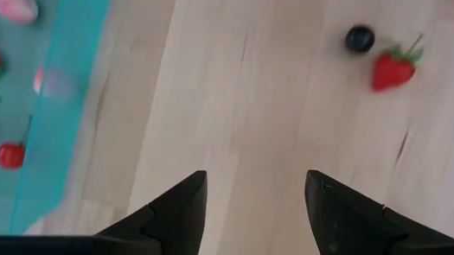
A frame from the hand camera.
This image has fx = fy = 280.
Along the direction of approach, how far does the strawberry at <394, 66> lie ahead of the tips, in meters? -> 0.146
What's the lateral misalignment of the small dark round fruit relative to the jaws, in meters? Positive means right. -> +0.101
How far left or right should I steer the arm to line up with the strawberry at <394, 66>, in meters? Positive means right. -> +0.127
Should the arm shift up or down, in the image from its camera, to be aimed at the small dark round fruit? -> up
